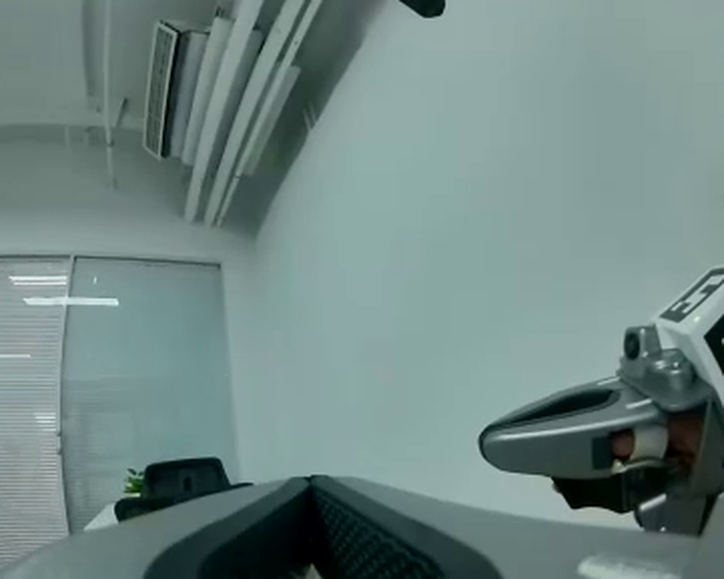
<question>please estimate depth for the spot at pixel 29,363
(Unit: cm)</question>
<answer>131.0 centimeters</answer>
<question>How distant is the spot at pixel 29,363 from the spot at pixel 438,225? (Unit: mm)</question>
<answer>2719 millimeters</answer>
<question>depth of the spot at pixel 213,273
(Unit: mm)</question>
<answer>2570 millimeters</answer>
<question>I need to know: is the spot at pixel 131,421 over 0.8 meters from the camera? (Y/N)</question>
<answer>Y</answer>
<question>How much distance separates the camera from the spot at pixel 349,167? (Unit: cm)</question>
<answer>171.0 centimeters</answer>
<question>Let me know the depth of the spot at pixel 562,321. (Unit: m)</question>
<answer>0.789 meters</answer>
